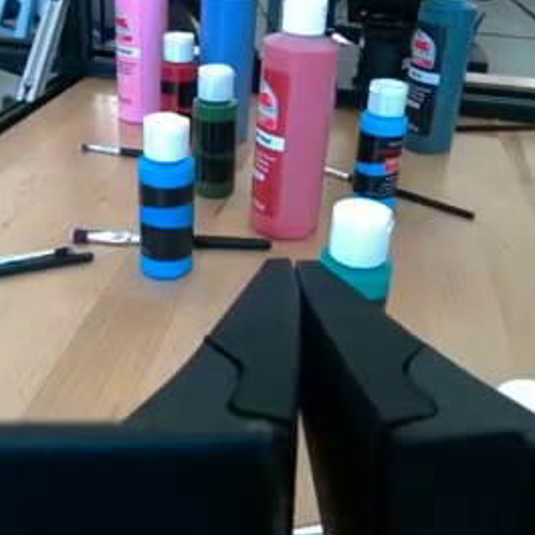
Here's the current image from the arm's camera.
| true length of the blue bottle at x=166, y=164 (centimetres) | 10.3 |
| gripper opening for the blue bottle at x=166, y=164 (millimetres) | 31 |
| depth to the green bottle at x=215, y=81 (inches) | 19.0 |
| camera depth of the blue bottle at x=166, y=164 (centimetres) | 38.2 |
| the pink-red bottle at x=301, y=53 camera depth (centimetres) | 40.2 |
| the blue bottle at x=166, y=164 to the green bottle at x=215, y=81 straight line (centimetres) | 12.1 |
